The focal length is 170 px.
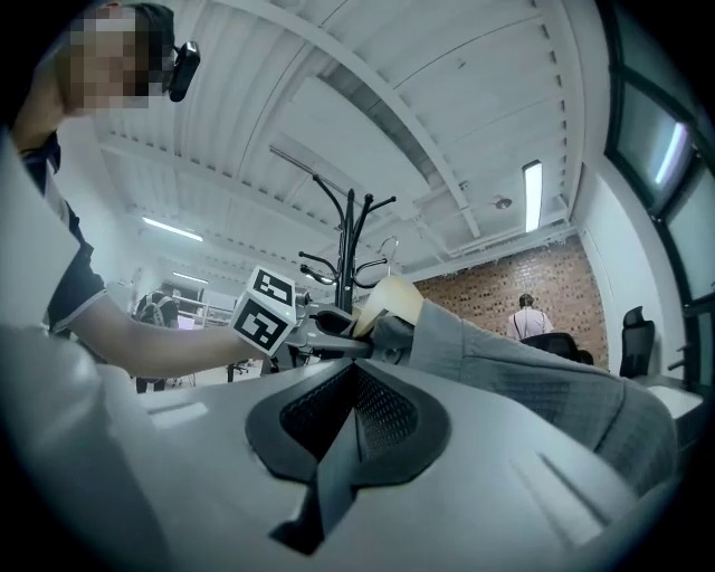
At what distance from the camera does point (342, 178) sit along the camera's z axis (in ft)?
4.801

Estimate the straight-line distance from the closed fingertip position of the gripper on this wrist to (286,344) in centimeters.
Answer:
11.7

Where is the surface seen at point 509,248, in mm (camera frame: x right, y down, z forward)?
(2540, -522, 2186)

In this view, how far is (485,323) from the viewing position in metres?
2.301

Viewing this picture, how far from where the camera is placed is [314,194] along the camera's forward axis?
6.609ft

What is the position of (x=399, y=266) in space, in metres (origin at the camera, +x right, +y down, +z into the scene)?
(1.003, -0.318, 3.808)

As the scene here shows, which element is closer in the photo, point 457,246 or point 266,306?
point 266,306

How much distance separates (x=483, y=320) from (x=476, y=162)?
2.297m

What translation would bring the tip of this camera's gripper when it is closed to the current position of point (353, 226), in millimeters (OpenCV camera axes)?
(-1, -234, 443)

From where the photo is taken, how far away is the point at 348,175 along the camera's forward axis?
4.585ft

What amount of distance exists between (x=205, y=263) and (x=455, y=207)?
5.622 meters

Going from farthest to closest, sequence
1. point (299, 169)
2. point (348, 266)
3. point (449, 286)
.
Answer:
point (449, 286) > point (299, 169) > point (348, 266)

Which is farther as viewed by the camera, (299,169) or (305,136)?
(299,169)

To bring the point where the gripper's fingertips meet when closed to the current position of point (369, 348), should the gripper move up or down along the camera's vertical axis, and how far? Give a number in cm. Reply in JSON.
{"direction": "down", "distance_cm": 4.6}

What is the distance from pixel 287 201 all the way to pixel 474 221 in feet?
8.551

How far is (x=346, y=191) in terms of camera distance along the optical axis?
5.322ft

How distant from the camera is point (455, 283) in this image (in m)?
2.873

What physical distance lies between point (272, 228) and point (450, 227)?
294.8cm

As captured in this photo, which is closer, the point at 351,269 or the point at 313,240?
the point at 351,269

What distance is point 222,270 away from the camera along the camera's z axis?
3806 mm

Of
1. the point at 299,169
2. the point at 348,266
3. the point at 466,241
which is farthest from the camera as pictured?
the point at 466,241

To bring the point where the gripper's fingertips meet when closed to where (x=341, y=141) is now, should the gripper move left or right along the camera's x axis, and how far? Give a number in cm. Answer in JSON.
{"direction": "left", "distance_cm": 10.5}

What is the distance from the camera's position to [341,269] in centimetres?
48.2

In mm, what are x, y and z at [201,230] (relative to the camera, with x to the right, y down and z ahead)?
(-3045, -979, 2573)

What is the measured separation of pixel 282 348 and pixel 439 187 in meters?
2.284

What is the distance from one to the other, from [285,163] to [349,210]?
5.287 feet

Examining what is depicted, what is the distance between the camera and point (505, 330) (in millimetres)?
2037
